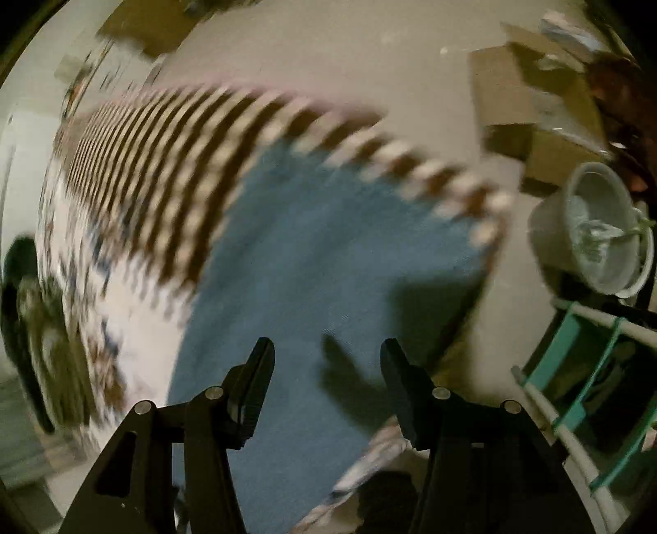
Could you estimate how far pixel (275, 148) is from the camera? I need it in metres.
0.194 metres, roughly.

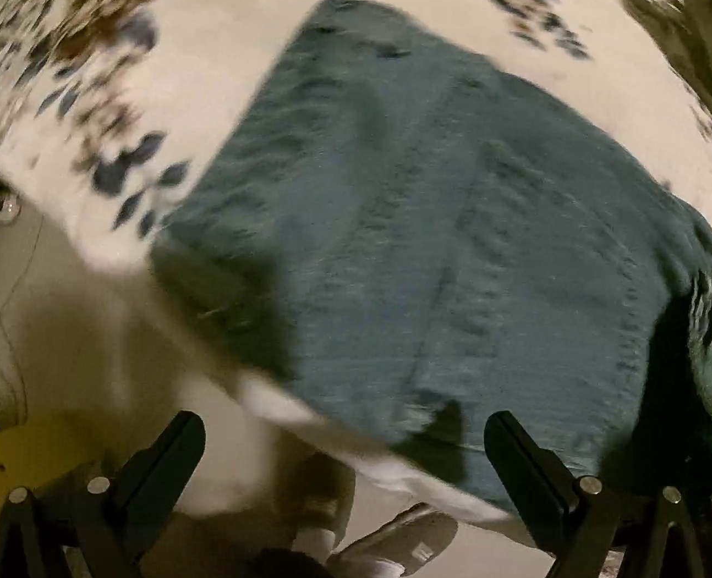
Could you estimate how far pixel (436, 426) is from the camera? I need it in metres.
0.137 metres, roughly.

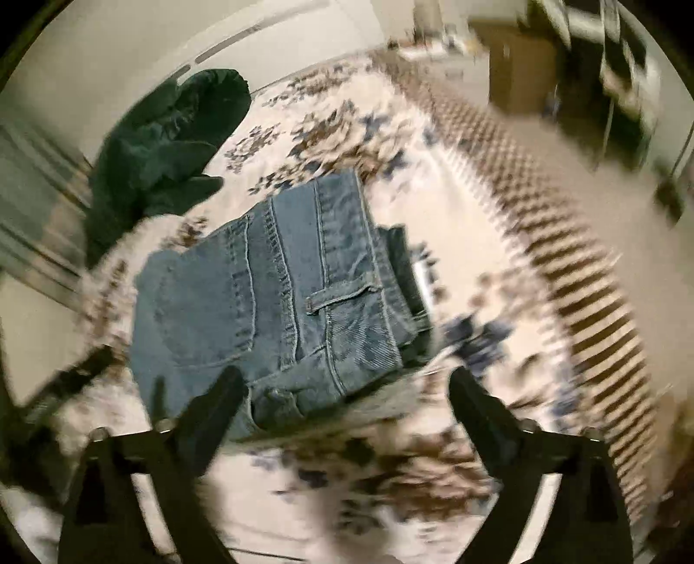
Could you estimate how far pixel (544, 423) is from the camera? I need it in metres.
0.280 metres, roughly.

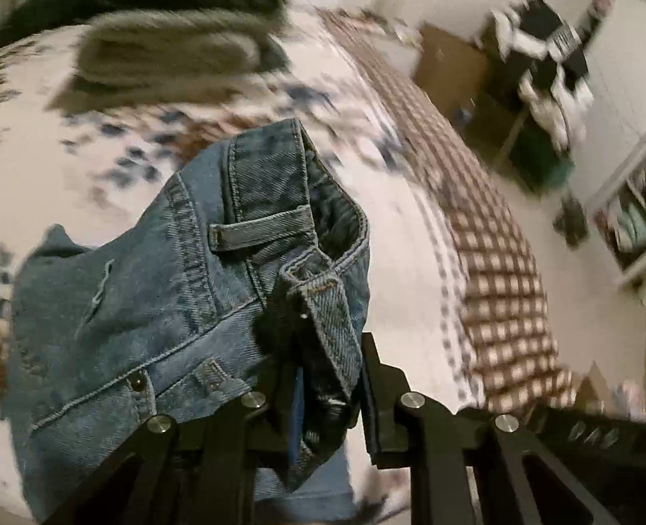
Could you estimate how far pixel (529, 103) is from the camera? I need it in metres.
1.177 metres, roughly.

